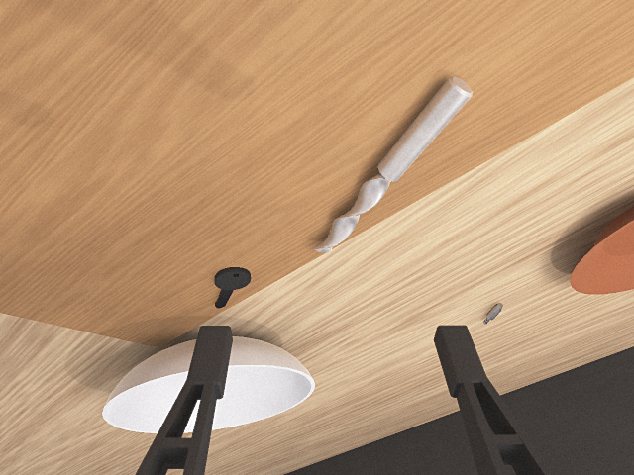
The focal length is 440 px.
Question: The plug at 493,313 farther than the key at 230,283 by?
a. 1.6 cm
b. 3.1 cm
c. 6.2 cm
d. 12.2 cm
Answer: d.

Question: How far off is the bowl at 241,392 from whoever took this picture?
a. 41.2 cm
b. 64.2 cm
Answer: a.

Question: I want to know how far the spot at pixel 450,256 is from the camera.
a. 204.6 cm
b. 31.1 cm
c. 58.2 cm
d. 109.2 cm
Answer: b.

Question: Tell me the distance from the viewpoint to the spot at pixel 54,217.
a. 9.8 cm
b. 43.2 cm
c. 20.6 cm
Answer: c.

